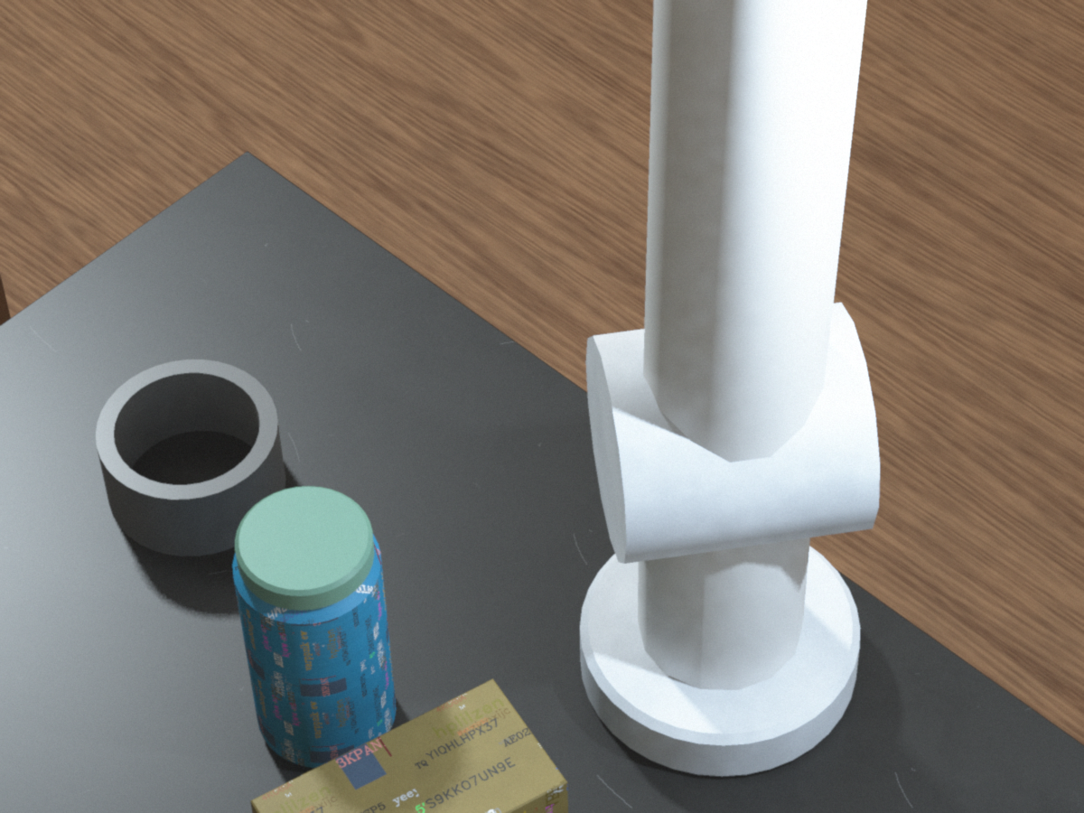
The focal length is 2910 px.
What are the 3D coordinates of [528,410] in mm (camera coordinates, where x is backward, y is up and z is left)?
(-1577, -2, 7)

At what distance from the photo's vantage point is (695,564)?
1.342m

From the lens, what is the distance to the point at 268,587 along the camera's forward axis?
132.3 cm

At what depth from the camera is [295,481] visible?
5.081 feet

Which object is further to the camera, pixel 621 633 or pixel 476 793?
pixel 621 633

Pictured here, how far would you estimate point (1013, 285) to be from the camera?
2.900m

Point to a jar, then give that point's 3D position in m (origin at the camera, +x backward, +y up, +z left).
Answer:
(314,624), at (-1.333, -0.100, 0.104)

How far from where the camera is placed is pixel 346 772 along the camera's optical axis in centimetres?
134.5

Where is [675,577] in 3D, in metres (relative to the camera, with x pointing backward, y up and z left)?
(-1.358, -0.080, -0.062)

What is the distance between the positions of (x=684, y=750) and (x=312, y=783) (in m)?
0.187

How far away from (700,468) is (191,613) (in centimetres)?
34.1

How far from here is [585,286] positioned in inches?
114.57

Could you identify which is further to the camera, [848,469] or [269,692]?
[269,692]

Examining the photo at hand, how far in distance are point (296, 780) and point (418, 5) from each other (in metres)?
1.938

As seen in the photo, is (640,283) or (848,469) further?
(640,283)

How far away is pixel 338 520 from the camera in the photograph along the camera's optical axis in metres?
1.345

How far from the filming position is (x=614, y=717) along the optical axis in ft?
4.673

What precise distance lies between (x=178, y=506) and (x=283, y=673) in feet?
0.505
